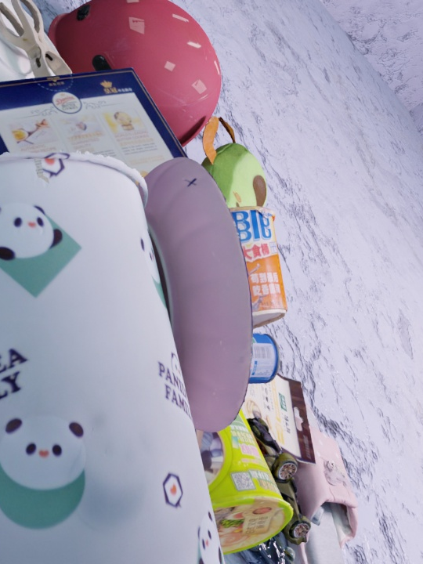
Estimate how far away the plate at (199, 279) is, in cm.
50.1
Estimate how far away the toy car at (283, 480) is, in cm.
71.6
